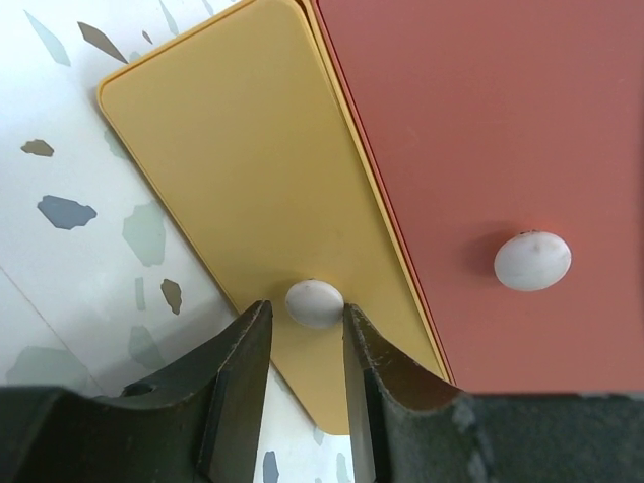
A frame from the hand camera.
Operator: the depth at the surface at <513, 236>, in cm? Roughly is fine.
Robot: I'd say 12 cm.
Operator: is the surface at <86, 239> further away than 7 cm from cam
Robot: yes
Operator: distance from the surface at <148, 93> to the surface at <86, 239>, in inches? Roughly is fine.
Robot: Close to 2 in.
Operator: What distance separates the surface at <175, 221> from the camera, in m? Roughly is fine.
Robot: Roughly 0.15 m.
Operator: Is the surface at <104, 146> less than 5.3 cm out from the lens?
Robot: no
